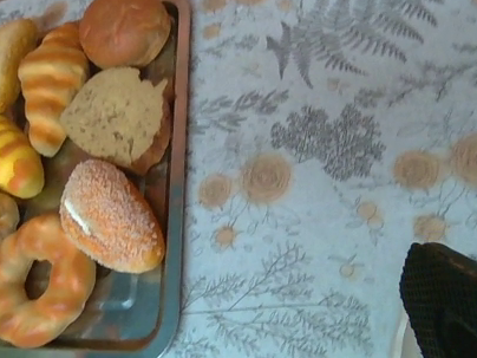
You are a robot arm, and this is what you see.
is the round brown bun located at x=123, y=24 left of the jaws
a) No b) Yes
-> b
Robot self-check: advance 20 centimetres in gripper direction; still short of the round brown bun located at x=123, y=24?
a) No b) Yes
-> b
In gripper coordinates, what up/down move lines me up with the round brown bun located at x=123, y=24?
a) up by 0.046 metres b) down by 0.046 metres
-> b
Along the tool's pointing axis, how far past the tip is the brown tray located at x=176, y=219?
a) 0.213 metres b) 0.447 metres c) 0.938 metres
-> a
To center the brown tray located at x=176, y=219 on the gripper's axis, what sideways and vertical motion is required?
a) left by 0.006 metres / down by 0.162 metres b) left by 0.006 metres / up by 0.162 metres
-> a
